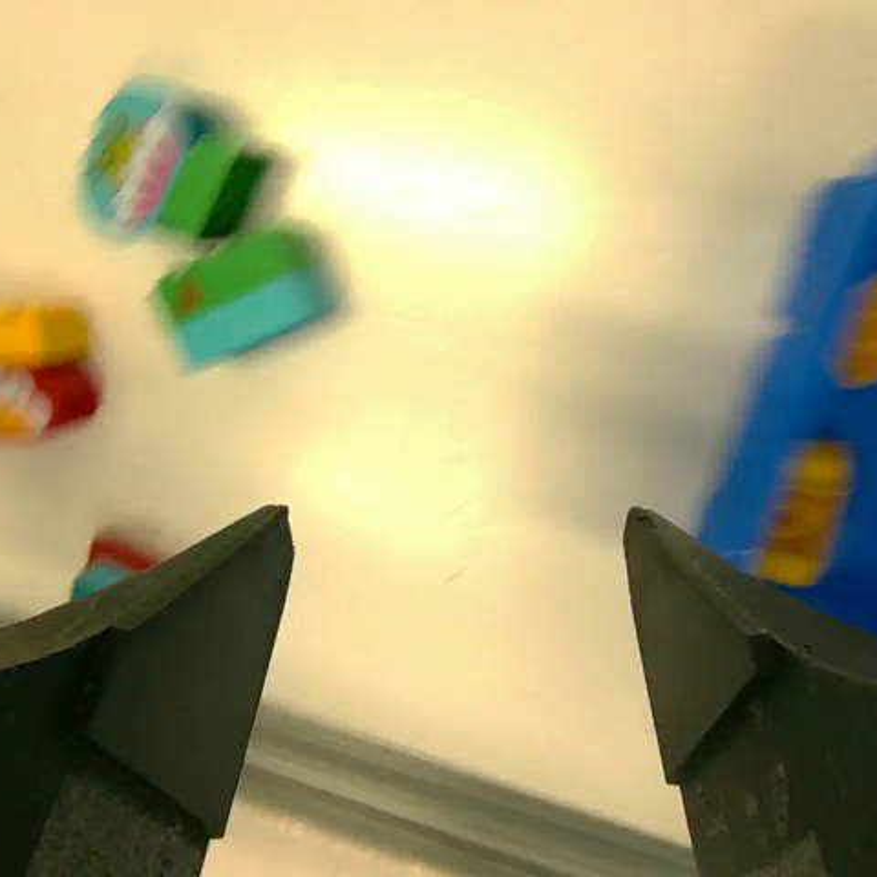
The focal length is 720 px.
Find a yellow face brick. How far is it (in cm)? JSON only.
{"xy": [11, 333], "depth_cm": 32.4}
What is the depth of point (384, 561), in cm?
35.2
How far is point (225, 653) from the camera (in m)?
0.114
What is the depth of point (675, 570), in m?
0.111
